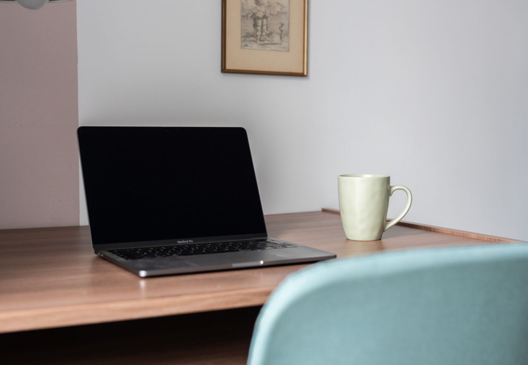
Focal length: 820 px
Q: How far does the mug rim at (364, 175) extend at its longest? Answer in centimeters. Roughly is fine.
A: ~8 centimeters
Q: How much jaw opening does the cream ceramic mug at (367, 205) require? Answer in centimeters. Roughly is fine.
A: ~11 centimeters
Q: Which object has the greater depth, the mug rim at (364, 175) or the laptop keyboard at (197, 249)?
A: The mug rim
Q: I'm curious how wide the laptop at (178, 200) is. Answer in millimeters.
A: ~245 millimeters
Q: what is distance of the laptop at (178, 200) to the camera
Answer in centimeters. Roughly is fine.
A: ~127 centimeters
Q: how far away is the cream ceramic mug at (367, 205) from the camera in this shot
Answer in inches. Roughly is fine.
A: ~51 inches
